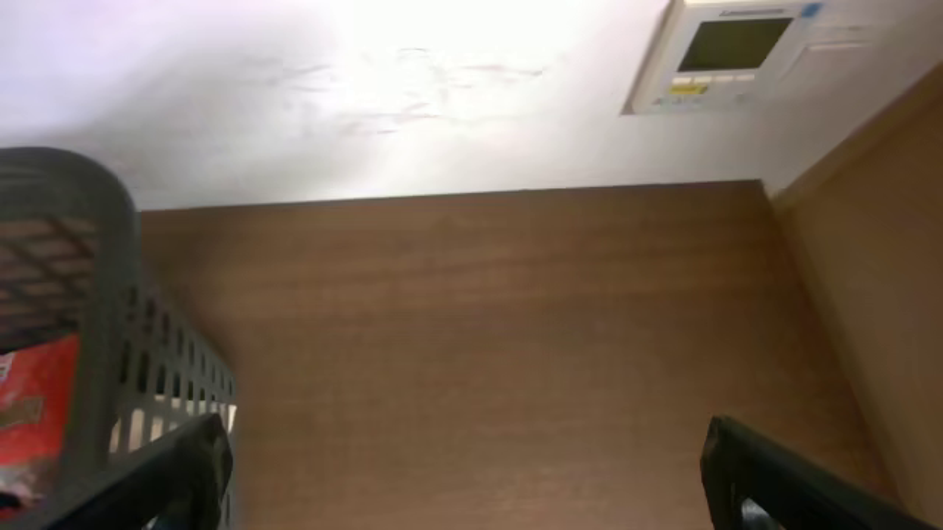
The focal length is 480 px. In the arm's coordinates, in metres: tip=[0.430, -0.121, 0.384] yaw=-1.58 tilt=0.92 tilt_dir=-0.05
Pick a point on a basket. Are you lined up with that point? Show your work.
Basket: pixel (96, 293)
Where the gripper would land, going straight down: (446, 501)
Gap right in the picture ~ -0.175 m
Gap up in the picture ~ 0.080 m
Picture right, in the arm's axes = (cos(yaw), sin(yaw)) = (cos(-1.58), sin(-1.58)) = (-0.009, -1.000)
Picture up, in the arm's axes = (-sin(yaw), cos(yaw)) = (1.000, -0.009)
Move = gap right * picture right + gap up * picture up = -0.175 * (-0.009, -1.000) + 0.080 * (1.000, -0.009) = (0.082, 0.174) m
Target = tip + move = (0.430, -0.121) + (0.082, 0.174) = (0.512, 0.053) m
Length of the move = sqrt(0.082**2 + 0.174**2) = 0.192 m
Lined up (within 0.02 m)? 0.192 >= 0.02, so no
